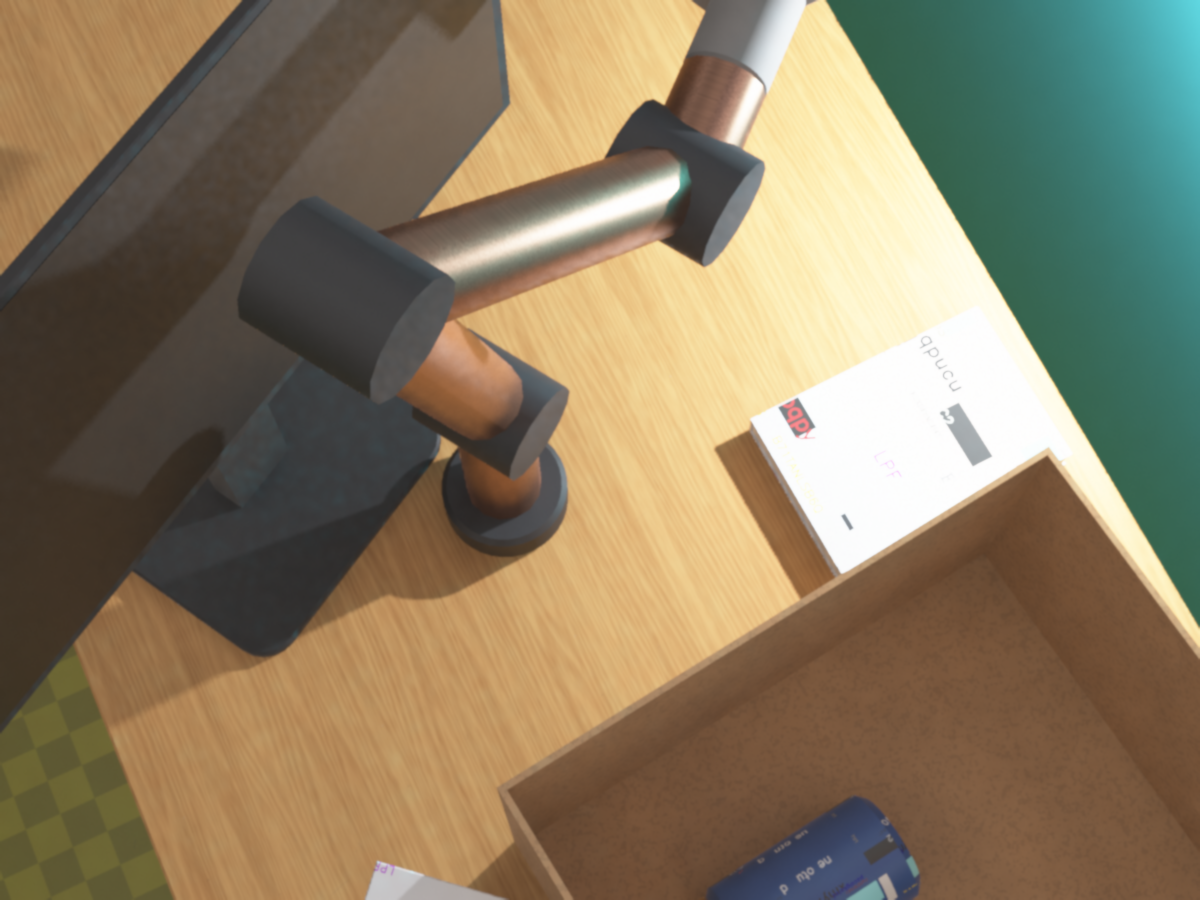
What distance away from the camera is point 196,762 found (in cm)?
136.5

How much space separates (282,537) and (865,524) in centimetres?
42.1

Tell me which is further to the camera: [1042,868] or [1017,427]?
[1017,427]

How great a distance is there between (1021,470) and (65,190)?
77.6 centimetres

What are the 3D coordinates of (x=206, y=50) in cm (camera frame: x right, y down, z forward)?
(-19.8, -20.1, 97.8)

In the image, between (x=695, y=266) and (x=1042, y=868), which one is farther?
(x=695, y=266)

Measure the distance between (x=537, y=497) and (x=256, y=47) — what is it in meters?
0.469

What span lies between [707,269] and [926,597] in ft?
0.991

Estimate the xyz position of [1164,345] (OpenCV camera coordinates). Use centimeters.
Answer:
(53.4, -9.9, 183.9)

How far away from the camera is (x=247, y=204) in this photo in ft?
3.642

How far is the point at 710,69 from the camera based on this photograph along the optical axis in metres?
1.116

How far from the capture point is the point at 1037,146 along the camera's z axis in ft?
6.293

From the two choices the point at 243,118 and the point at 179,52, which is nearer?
the point at 243,118

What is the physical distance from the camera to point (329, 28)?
107.3 centimetres

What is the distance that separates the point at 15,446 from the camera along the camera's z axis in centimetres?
103.4

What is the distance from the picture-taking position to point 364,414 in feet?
4.726

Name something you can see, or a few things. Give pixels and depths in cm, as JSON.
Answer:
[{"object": "book", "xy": [903, 437], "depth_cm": 141.8}]

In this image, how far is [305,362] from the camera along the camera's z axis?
1454 mm
